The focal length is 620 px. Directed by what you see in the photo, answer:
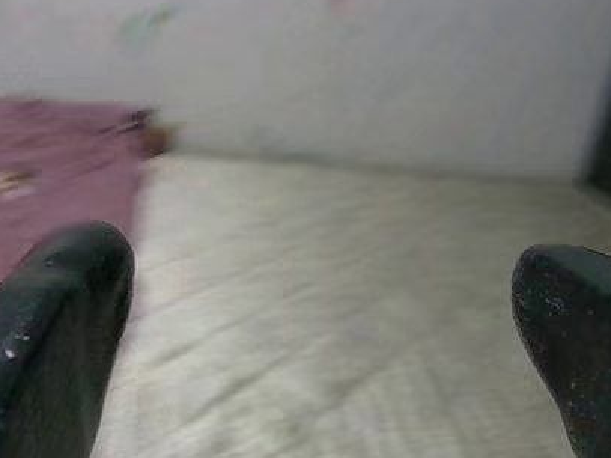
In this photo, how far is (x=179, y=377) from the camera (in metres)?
0.694

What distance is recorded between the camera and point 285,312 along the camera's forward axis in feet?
2.762

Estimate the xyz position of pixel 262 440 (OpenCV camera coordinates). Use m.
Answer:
(-0.044, 0.215, 0.628)

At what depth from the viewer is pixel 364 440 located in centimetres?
64.9

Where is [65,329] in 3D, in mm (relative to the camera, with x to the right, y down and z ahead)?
(-29, 12, 73)

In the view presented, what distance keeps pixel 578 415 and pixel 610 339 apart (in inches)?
0.54

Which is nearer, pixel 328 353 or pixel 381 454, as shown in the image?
pixel 381 454

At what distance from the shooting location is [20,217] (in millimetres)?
929

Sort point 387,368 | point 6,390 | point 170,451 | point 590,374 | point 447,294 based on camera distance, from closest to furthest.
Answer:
point 6,390 < point 590,374 < point 170,451 < point 387,368 < point 447,294

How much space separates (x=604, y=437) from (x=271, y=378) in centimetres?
65.8

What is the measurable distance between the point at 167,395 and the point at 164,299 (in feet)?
0.623

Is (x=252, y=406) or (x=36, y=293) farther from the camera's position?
(x=252, y=406)

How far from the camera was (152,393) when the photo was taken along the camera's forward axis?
2.183 ft

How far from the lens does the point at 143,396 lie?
658 millimetres

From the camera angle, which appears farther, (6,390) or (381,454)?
(381,454)

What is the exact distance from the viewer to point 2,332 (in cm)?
6.6

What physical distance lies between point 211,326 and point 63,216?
13.17 inches

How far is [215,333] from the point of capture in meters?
0.778

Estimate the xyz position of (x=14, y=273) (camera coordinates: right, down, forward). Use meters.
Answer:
(-0.038, 0.006, 0.080)

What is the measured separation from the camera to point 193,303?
0.833 metres

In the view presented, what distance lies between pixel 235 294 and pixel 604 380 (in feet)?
2.637

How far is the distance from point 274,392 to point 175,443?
5.24 inches

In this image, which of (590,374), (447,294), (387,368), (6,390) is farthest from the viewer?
(447,294)
